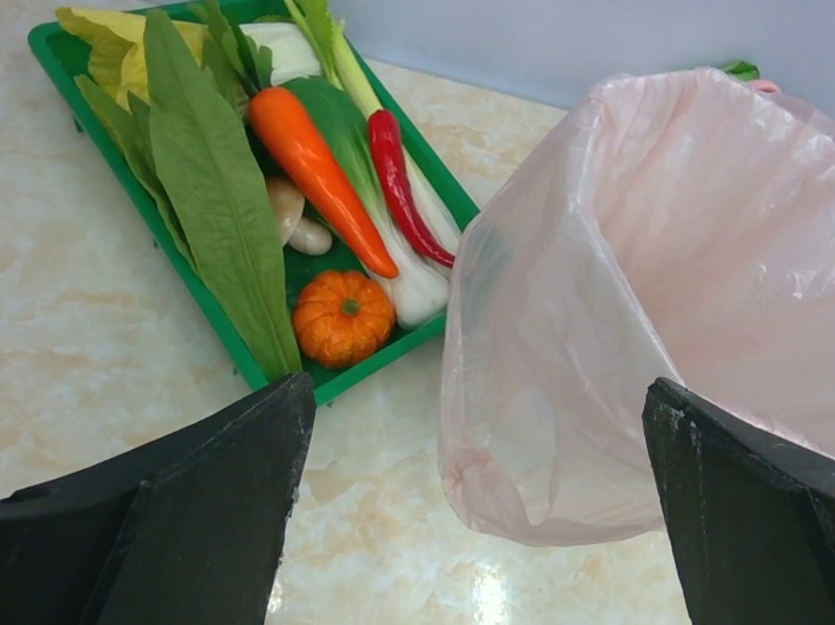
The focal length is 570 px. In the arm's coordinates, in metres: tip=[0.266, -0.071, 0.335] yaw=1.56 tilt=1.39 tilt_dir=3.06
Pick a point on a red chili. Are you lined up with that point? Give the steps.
Red chili: pixel (387, 152)
Where the gripper would land if lowered straight down: (319, 545)
Offset right in the image ≈ 0.006 m
Offset up in the image ≈ 0.294 m
Image right, in the arm's axes = (cos(yaw), sin(yaw)) = (cos(1.56), sin(1.56)) = (0.011, 1.000)
Image up, in the arm's axes = (-sin(yaw), cos(yaw)) = (-1.000, 0.011)
Move = offset right × image right + offset up × image up = 0.006 × (0.011, 1.000) + 0.294 × (-1.000, 0.011) = (-0.294, 0.009) m
Goal = tip + move = (0.266, -0.071) + (-0.294, 0.009) = (-0.028, -0.062) m
Length of the move = √((-0.294)² + 0.009²) = 0.294 m
Lined up (within 0.02 m)? 0.294 ≥ 0.02, so no
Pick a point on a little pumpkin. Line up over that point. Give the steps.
Little pumpkin: pixel (345, 307)
Where the gripper would land if lowered straight down: (319, 545)
Offset right in the image ≈ -0.009 m, ignoring height (the point only appears right of the landing spot because of the viewpoint)
Offset up in the image ≈ 0.163 m
Image right, in the arm's axes = (cos(yaw), sin(yaw)) = (cos(1.56), sin(1.56)) = (0.011, 1.000)
Image up, in the arm's axes = (-sin(yaw), cos(yaw)) = (-1.000, 0.011)
Move = offset right × image right + offset up × image up = -0.009 × (0.011, 1.000) + 0.163 × (-1.000, 0.011) = (-0.163, -0.007) m
Goal = tip + move = (0.266, -0.071) + (-0.163, -0.007) = (0.103, -0.078) m
Length of the move = √((-0.163)² + (-0.007)²) = 0.163 m
Lined up before the move (within 0.02 m)? 0.163 ≥ 0.02, so no
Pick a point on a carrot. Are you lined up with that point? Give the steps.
Carrot: pixel (282, 122)
Where the gripper would land if lowered straight down: (319, 545)
Offset right in the image ≈ -0.078 m
Offset up in the image ≈ 0.285 m
Image right, in the arm's axes = (cos(yaw), sin(yaw)) = (cos(1.56), sin(1.56)) = (0.011, 1.000)
Image up, in the arm's axes = (-sin(yaw), cos(yaw)) = (-1.000, 0.011)
Move = offset right × image right + offset up × image up = -0.078 × (0.011, 1.000) + 0.285 × (-1.000, 0.011) = (-0.286, -0.075) m
Goal = tip + move = (0.266, -0.071) + (-0.286, -0.075) = (-0.020, -0.146) m
Length of the move = √((-0.286)² + (-0.075)²) = 0.296 m
Lined up (within 0.02 m)? 0.296 ≥ 0.02, so no
